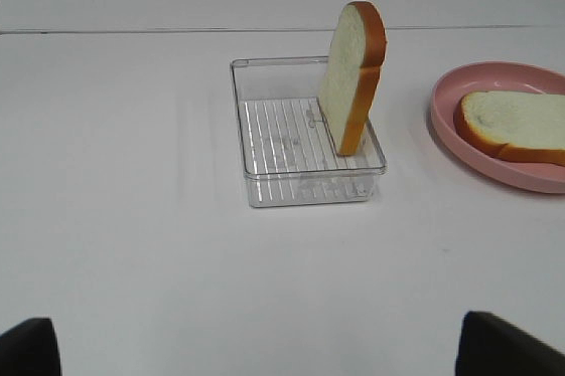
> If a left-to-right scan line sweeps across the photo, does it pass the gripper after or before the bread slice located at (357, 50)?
Before.
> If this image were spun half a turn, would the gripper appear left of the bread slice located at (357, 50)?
No.
